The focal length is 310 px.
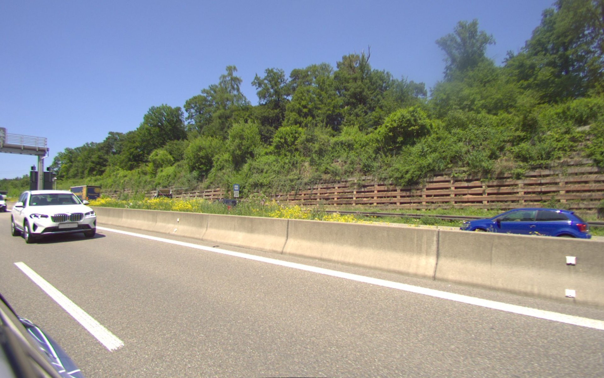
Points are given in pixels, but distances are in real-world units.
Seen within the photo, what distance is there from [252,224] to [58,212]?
26.2ft

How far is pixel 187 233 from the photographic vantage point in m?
10.4

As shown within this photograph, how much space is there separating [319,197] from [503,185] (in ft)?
58.1

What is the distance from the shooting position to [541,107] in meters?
23.4

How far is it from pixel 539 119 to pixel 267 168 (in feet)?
97.2

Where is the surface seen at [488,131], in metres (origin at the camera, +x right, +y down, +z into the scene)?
(15.80, -4.55, 26.00)

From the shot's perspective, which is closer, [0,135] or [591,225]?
[591,225]

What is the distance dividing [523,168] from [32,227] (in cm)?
2928

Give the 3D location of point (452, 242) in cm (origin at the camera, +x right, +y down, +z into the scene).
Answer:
(254, 86, 513)

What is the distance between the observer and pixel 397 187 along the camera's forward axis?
98.2 feet

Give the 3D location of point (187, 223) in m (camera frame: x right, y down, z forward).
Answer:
(-3.74, 1.16, 10.67)

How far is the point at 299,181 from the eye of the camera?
3828 cm

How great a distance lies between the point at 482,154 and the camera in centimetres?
2552

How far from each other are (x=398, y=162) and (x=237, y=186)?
2103cm

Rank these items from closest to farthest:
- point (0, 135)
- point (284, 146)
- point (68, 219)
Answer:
1. point (68, 219)
2. point (0, 135)
3. point (284, 146)

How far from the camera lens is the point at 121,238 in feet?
35.3

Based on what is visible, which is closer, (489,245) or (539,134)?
(489,245)

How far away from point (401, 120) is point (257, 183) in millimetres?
20648

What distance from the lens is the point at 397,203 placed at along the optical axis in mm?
29731

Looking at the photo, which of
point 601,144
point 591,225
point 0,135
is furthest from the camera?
point 0,135

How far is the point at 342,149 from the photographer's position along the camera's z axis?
118 feet

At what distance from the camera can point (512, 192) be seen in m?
24.2

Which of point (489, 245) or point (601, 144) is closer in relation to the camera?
point (489, 245)
